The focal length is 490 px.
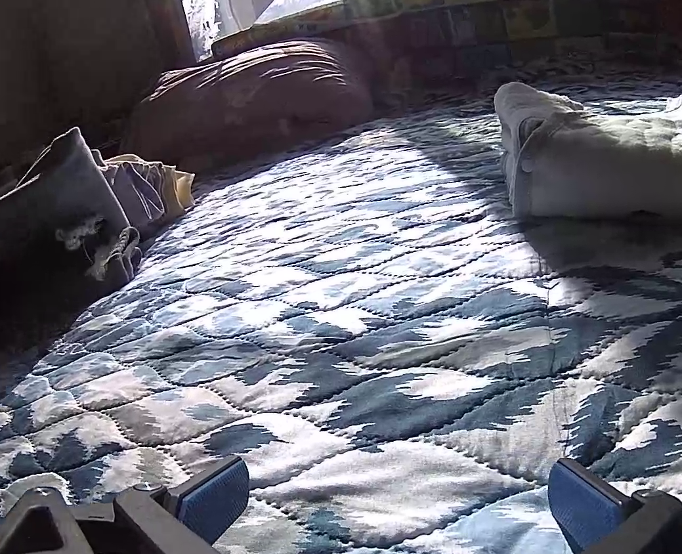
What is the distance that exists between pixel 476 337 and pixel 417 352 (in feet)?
0.094

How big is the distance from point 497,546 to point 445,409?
67mm

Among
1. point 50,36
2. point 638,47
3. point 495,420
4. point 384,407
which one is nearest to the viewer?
point 495,420

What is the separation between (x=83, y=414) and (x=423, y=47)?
163.3 centimetres

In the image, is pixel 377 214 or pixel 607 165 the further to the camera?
pixel 377 214

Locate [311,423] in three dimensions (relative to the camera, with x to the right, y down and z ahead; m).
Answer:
(-0.013, 0.061, 0.198)

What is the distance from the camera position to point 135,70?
1.824 m

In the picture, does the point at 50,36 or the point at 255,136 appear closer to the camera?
the point at 255,136

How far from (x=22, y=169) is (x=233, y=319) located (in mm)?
1840

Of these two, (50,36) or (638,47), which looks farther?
(50,36)

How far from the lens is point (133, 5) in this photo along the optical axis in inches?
66.77

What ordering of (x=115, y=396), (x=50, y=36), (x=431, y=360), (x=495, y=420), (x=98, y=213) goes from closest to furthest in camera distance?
(x=495, y=420) < (x=431, y=360) < (x=115, y=396) < (x=98, y=213) < (x=50, y=36)

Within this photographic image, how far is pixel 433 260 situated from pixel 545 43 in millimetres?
1521

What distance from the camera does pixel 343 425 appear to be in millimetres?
190

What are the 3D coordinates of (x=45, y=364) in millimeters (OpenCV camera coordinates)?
(-246, 62, 346)

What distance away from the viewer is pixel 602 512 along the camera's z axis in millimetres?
82

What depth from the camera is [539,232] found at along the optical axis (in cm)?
30.7

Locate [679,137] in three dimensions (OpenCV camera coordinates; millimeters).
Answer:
(229, -107, 272)

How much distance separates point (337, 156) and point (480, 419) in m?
0.745

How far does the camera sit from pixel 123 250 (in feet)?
1.735

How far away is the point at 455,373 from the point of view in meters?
0.200

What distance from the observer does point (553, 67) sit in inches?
56.42

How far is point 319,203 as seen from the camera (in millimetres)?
523
